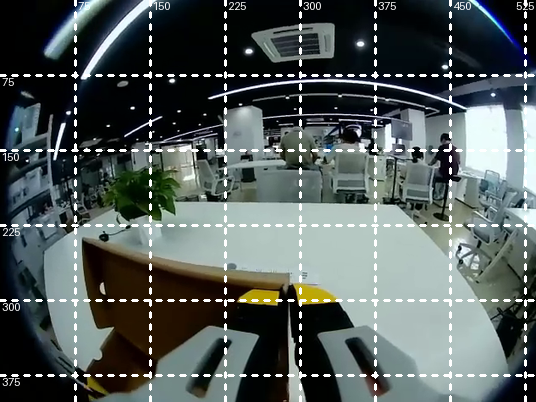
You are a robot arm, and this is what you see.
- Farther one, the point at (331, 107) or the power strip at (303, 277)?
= point at (331, 107)
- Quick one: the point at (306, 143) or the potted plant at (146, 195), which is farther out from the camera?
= point at (306, 143)
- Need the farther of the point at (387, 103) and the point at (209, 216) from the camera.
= point at (387, 103)
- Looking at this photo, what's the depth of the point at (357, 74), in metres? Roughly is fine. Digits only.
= 2.9
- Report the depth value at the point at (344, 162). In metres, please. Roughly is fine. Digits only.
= 2.1
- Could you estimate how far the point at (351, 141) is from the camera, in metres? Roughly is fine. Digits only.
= 2.3
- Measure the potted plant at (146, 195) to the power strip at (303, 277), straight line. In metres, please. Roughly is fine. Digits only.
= 0.6
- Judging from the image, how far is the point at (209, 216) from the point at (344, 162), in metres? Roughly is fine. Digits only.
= 1.9
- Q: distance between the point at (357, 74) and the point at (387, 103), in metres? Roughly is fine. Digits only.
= 2.8
